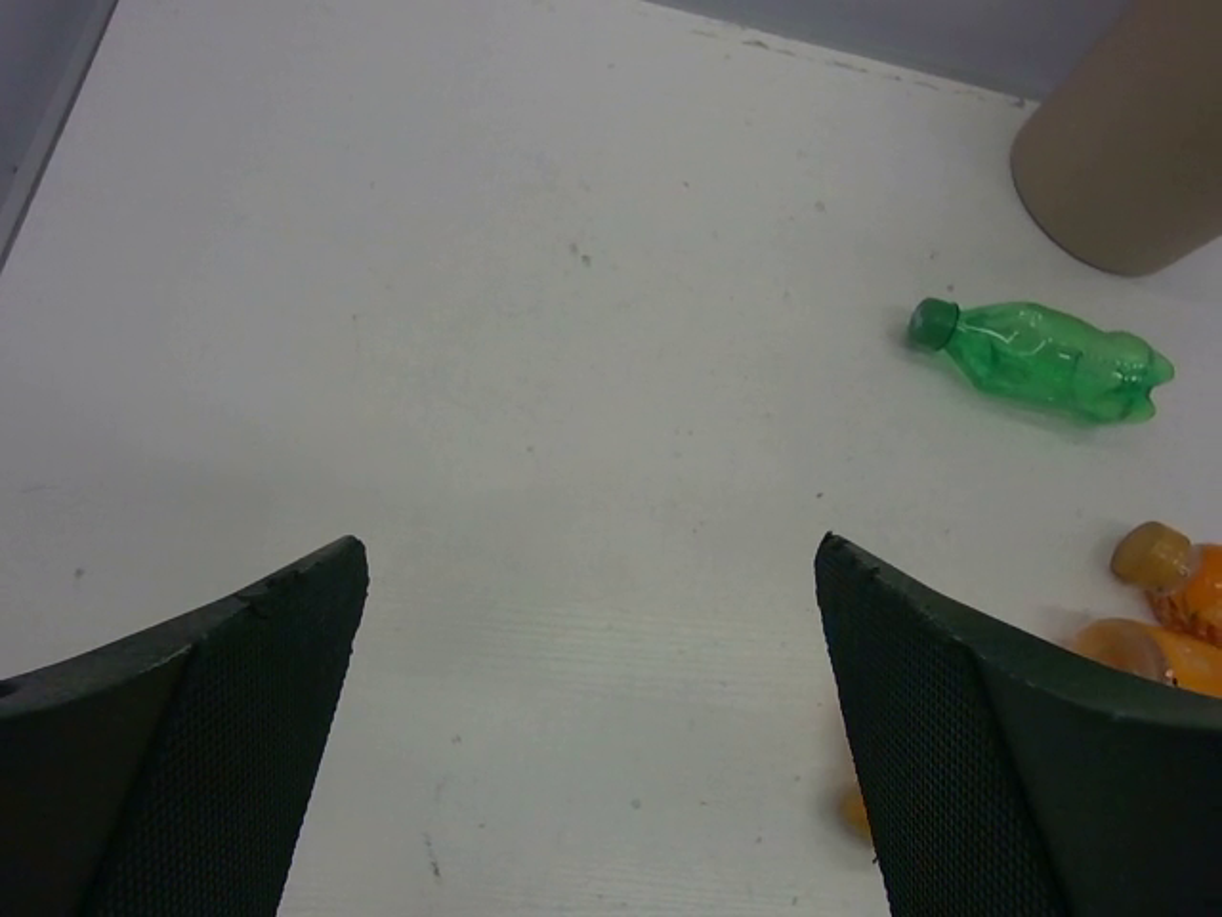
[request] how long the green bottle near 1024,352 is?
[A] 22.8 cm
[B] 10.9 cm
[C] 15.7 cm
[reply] C
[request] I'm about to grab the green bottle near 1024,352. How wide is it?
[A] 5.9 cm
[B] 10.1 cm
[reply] A
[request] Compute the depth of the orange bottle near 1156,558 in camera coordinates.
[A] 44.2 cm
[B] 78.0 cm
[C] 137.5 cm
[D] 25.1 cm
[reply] A
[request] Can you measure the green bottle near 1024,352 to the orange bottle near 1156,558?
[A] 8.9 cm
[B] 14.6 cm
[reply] B
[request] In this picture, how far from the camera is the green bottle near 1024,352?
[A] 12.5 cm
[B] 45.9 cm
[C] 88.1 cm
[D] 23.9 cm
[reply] B
